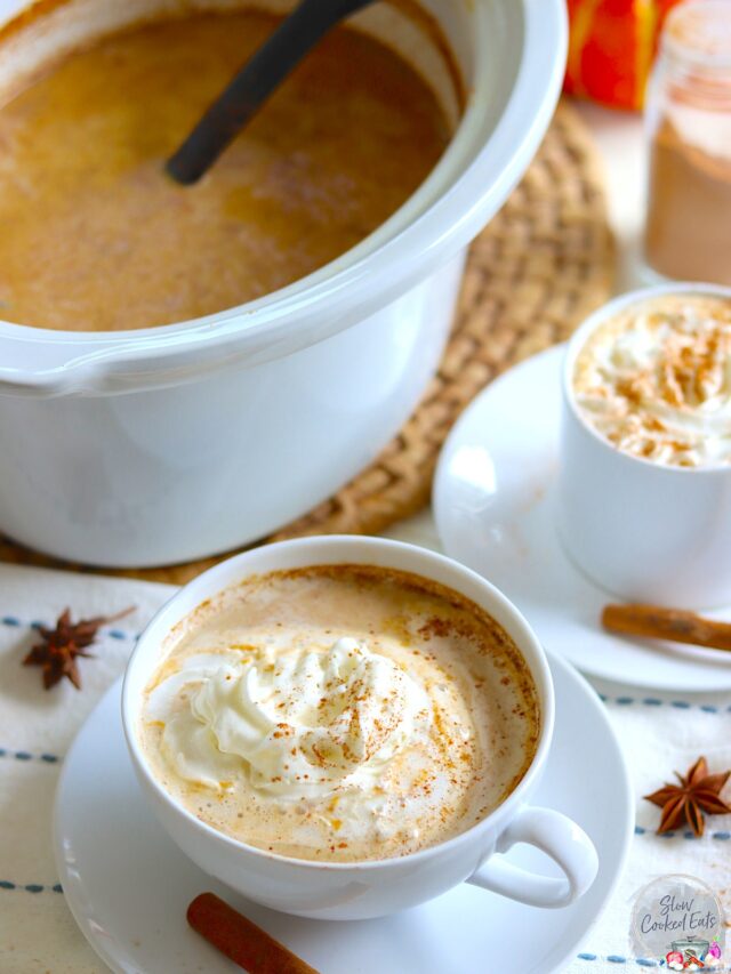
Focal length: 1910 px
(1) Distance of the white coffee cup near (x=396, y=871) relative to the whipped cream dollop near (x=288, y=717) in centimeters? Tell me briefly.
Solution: Straight line: 4.9 centimeters.
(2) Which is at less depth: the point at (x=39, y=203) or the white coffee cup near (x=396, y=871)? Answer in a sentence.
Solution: The white coffee cup near (x=396, y=871) sits closer.
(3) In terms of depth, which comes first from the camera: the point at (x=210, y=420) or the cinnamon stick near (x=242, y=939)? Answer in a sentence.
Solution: I'd say the cinnamon stick near (x=242, y=939).
